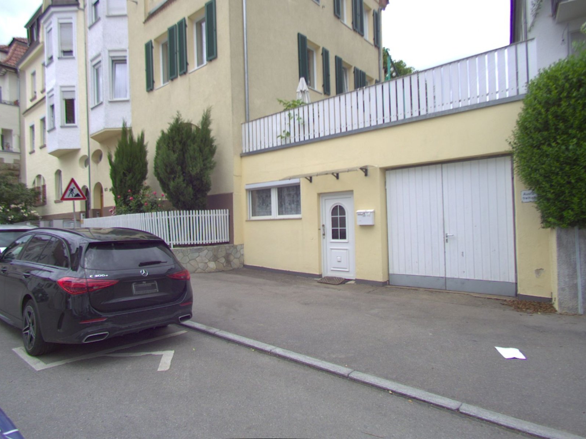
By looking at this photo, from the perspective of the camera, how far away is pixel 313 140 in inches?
345

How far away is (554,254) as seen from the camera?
6.06m

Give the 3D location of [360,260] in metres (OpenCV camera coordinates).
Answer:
(1.47, 0.87, 8.12)

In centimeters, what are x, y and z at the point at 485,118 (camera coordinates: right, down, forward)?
(337, -172, 664)

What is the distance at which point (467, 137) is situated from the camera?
22.3 feet

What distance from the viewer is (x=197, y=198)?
976 centimetres

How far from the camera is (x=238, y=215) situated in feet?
33.7

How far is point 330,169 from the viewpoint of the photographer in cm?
854

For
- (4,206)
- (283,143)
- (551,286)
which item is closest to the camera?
(551,286)

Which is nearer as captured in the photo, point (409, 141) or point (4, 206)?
point (409, 141)

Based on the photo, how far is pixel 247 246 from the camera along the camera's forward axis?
10271mm

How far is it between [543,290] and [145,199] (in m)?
10.4

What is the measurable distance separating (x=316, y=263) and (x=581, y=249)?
16.2 ft

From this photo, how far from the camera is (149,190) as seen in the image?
12.2 metres

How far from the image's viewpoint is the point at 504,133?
645cm

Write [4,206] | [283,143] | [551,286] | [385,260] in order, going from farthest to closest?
[4,206], [283,143], [385,260], [551,286]

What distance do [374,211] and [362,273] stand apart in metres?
1.36

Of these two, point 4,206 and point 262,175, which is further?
point 4,206

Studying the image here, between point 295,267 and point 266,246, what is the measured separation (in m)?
1.06

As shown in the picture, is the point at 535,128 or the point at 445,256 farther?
the point at 445,256

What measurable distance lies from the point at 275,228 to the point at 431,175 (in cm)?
404

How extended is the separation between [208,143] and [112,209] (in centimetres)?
475

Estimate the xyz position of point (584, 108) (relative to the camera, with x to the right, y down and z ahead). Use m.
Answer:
(3.80, -1.41, 5.01)
